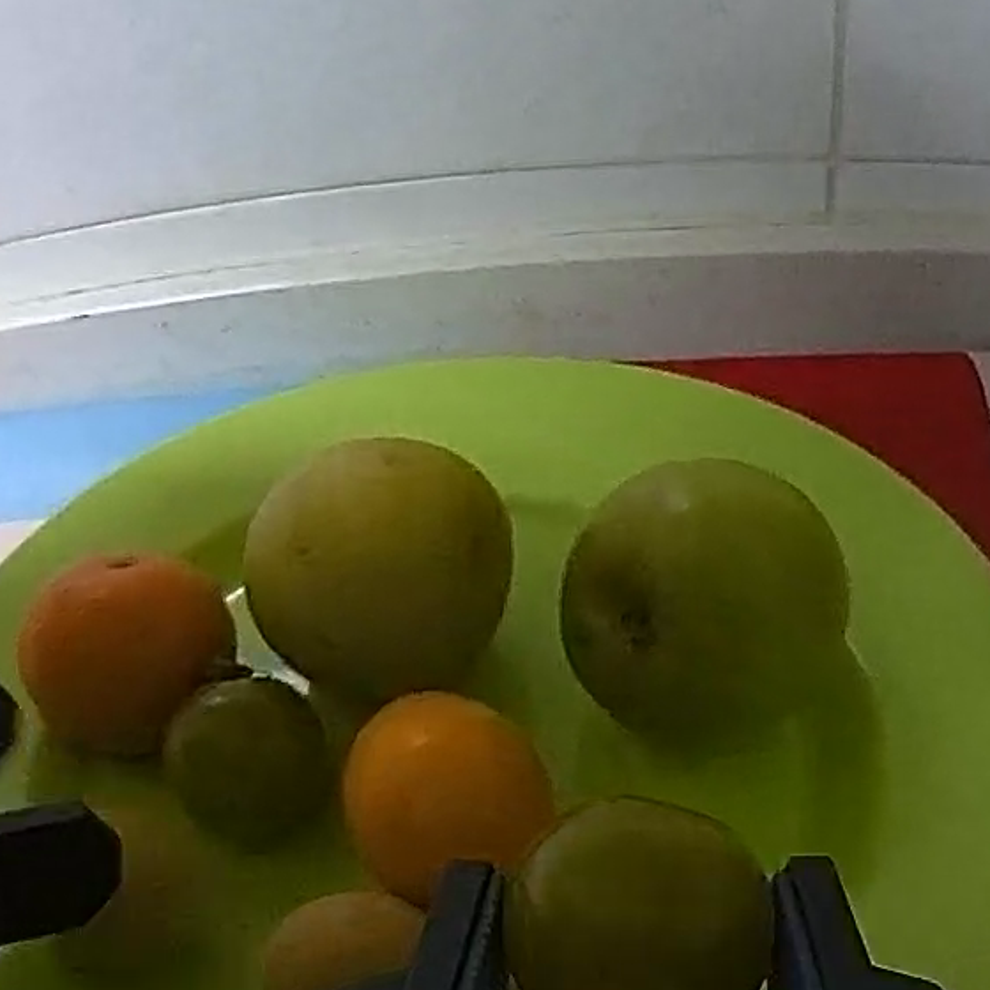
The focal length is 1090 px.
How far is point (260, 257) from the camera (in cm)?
26.2
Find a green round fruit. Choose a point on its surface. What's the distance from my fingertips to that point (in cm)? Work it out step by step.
Where the fingertips would meet: pixel (645, 893), depth ≈ 12.9 cm
Green round fruit: pixel (635, 923), depth ≈ 10.7 cm
Ahead = object depth - fingertip depth = 10.7 - 12.9 = -2.2 cm
Right of the fingertips ≈ -0.1 cm
Down from the fingertips ≈ -0.3 cm
Straight-line distance = sqrt(ahead^2 + right^2 + down^2) = sqrt((-2.2)^2 + (-0.1)^2 + (-0.3)^2) = 2.2 cm
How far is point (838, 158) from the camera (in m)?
0.262
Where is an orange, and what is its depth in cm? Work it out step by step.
Position in the image: (448, 780)
Edge pixels: (348, 830), (535, 749)
Size in pixels = sqrt((535 - 348)^2 + (830 - 749)^2) = 204 px
True size ≈ 3.1 cm
Distance = focal length * true size / size in pixels = 1090 * 3.1 / 204 = 16.6 cm
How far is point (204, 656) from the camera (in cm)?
18.3
